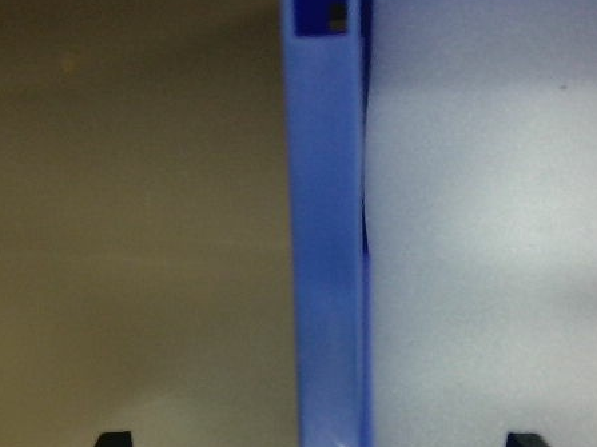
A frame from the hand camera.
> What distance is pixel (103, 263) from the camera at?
26.1 centimeters
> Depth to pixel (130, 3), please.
23.3 centimeters
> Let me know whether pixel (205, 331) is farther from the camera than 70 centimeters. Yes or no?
no
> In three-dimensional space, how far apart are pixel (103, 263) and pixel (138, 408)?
7.2 centimeters
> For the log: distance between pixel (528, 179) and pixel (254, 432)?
16.0 centimeters
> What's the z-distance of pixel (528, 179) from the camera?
20.9 centimeters
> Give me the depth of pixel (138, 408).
27.8 centimeters
